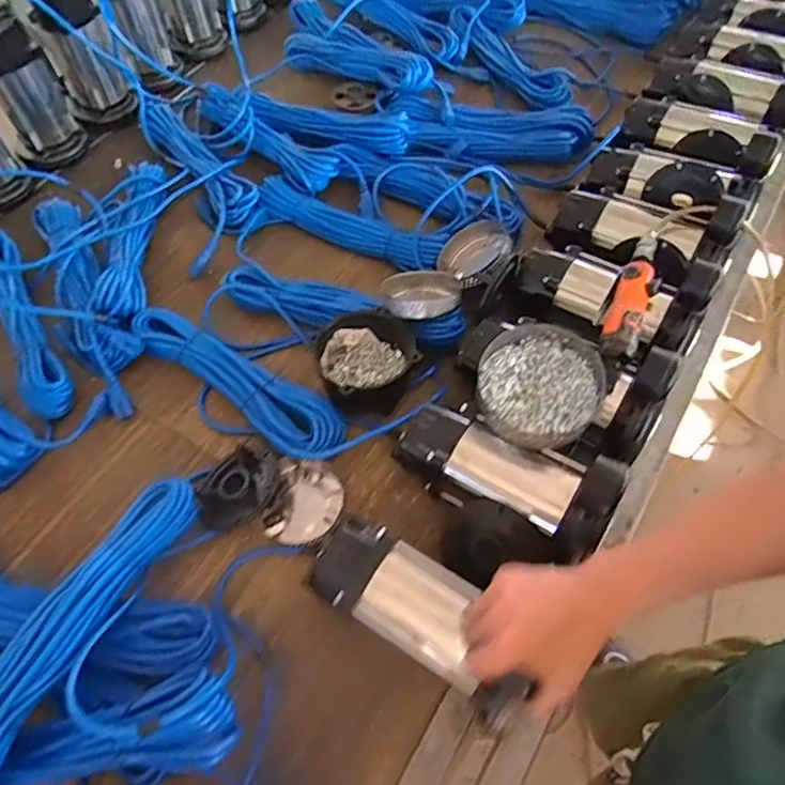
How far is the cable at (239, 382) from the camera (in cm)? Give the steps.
Edges: (137, 315), (336, 447)
True size across the view ~ 30.9 cm
Apparent size = sqrt((336 - 137)**2 + (447 - 315)**2) = 239 px
Focal length ~ 600 px
Depth = focal length * true size / apparent size = 600 * 30.9 / 239 = 77.6 cm
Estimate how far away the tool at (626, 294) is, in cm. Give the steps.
Edges: (655, 231), (609, 357)
True size across the view ~ 16.1 cm
Apparent size = sqrt((655 - 609)**2 + (357 - 231)**2) = 134 px
Depth = focal length * true size / apparent size = 600 * 16.1 / 134 = 72.1 cm
